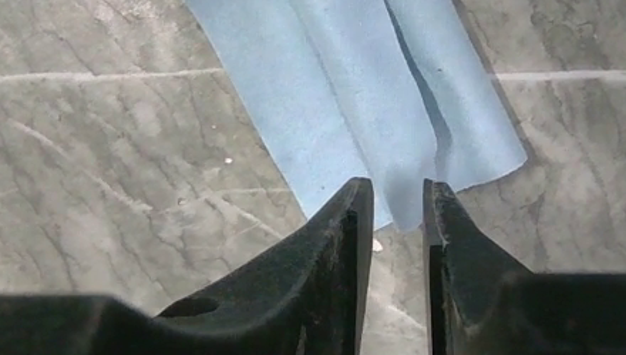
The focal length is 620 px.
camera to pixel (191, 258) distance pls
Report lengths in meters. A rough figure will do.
0.19 meters.
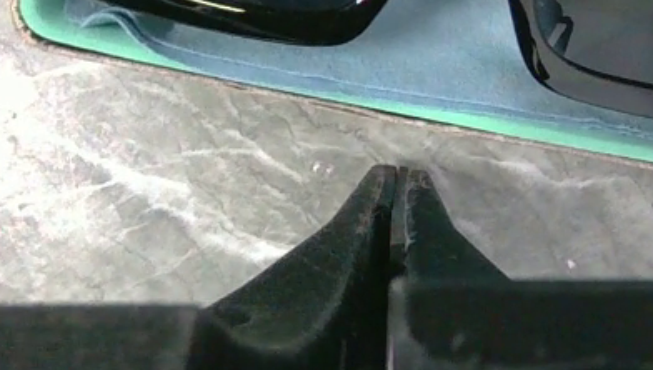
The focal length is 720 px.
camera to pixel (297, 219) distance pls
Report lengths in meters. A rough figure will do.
0.16 meters.
